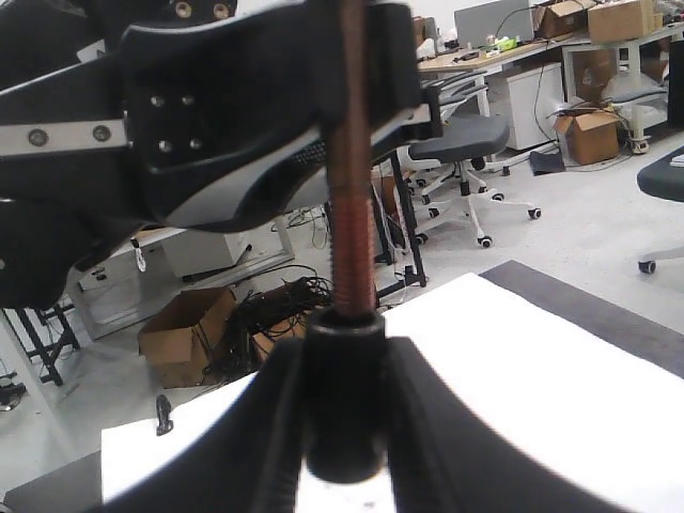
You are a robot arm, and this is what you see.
Pixel (430, 481) further away than the black sleeve seen at (345, 402)? True or false?
false
What's the camera's distance to pixel (596, 76) in meters?
about 3.26 meters
does pixel (241, 152) exceed 0.066 meters in distance from the camera
True or false?
true
How far apart are pixel (596, 76) and the black sleeve seen at (345, 402) in real space, point to point in meters?
about 3.66 meters
Report the depth value at pixel (666, 222). [meters]
about 2.23 meters
Which is nearest the camera out of pixel (483, 184) and pixel (446, 276)?
pixel (446, 276)
What's the spatial distance between pixel (430, 481) and pixel (241, 152) in meters?
about 0.09 meters
I want to know how far pixel (562, 208) is from the camera. [meters]
about 2.62 meters
